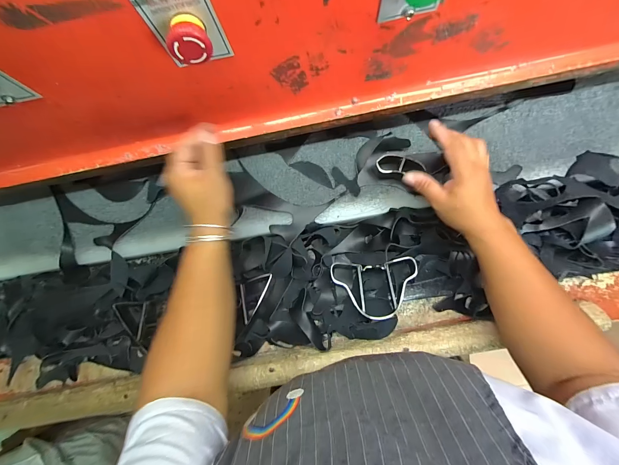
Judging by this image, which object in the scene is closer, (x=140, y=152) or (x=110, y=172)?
(x=140, y=152)

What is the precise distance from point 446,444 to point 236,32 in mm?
388

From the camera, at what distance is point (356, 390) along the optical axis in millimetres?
255

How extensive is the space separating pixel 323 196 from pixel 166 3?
0.30 meters

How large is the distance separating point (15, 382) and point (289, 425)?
0.49m

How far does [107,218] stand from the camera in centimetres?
48.7

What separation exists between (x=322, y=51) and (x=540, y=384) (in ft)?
1.49

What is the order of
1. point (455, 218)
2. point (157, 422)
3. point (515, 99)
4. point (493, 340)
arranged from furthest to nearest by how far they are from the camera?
point (515, 99)
point (493, 340)
point (455, 218)
point (157, 422)

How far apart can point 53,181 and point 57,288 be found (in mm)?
182

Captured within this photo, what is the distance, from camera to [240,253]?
0.46 m

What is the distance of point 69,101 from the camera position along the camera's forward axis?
32.7 cm

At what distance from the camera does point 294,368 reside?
1.346ft

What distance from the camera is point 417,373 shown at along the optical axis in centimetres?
25.1

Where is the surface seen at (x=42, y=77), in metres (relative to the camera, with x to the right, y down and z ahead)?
(-0.276, -0.160, 0.288)

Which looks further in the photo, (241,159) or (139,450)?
(241,159)

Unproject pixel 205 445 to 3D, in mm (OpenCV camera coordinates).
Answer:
(-94, 192, 251)

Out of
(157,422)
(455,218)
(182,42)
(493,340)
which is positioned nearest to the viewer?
(182,42)

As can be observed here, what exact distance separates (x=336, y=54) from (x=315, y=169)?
0.593ft

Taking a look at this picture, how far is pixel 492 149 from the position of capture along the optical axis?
17.96 inches

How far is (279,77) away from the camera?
34.0 cm

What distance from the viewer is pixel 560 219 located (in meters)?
0.43

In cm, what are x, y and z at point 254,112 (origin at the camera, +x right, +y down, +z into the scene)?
(-7.9, -17.3, 40.1)

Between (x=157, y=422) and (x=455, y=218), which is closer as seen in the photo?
(x=157, y=422)
